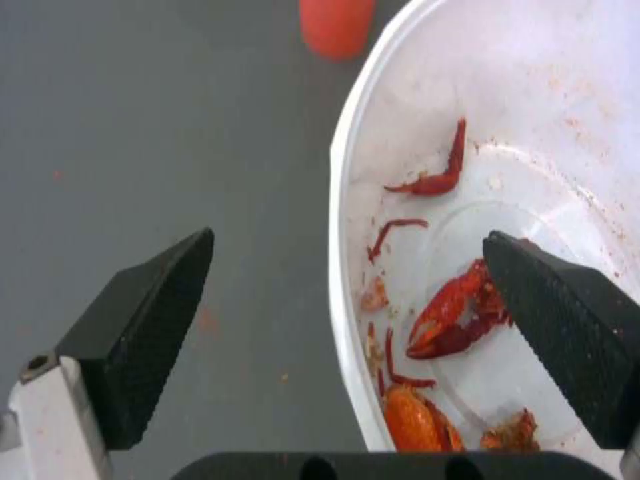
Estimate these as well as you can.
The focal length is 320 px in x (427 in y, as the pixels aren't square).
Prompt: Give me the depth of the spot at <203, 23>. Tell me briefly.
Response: It's about 0.260m away.

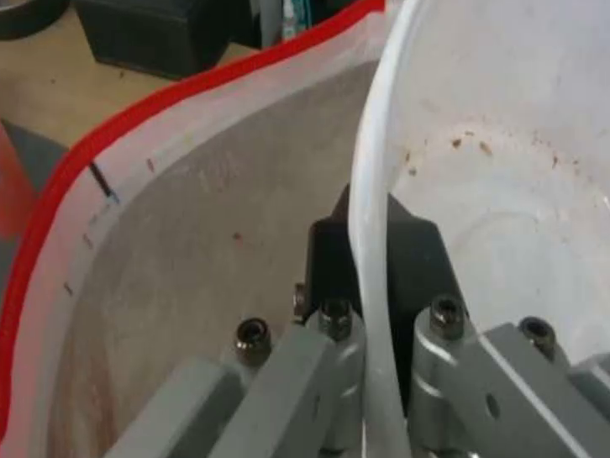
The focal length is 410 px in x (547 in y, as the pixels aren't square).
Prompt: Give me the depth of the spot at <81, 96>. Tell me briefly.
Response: It's about 0.656m away.

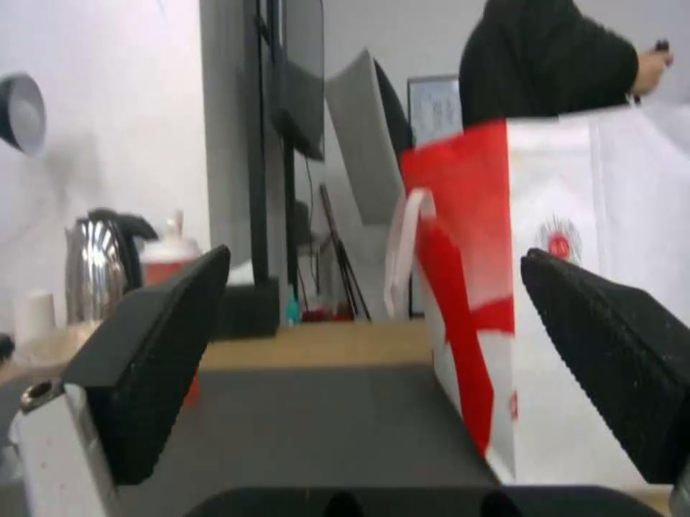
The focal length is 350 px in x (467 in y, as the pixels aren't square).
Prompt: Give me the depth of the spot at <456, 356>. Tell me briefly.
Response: It's about 0.402m away.

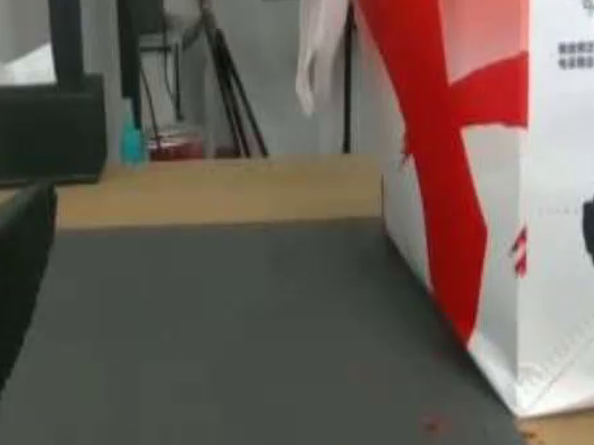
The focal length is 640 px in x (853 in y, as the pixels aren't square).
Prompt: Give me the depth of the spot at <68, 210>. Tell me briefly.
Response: It's about 0.711m away.

